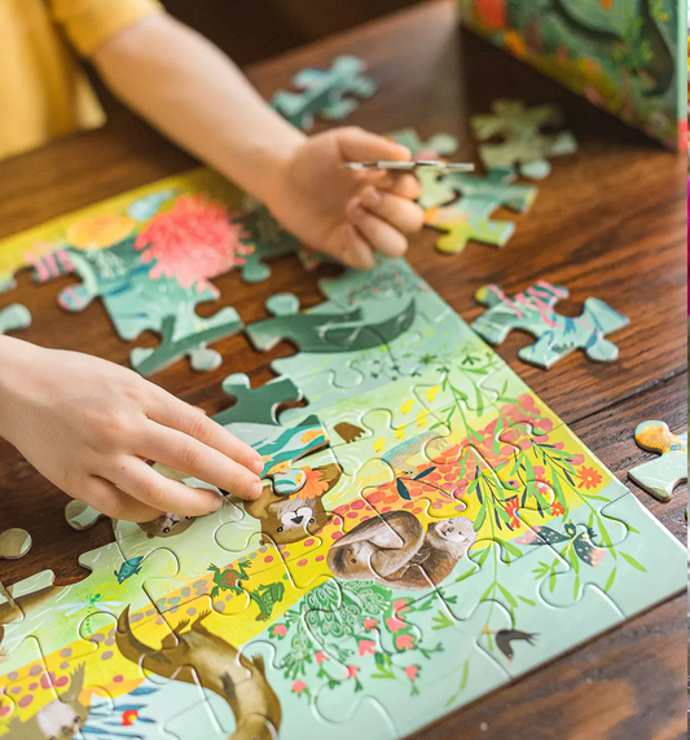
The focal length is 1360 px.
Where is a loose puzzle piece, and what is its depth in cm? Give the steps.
Pixel: (549, 324)
Endpoints: (484, 312), (627, 325)
Size in the image = √((627 − 484)² + (325 − 312)²) = 144 px
Real size ≈ 6.8 cm
Distance = focal length × real size / size in the image = 1360 × 6.8 / 144 = 64.2 cm
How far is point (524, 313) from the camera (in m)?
0.654
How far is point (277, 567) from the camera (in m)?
0.571
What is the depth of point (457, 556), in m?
0.563
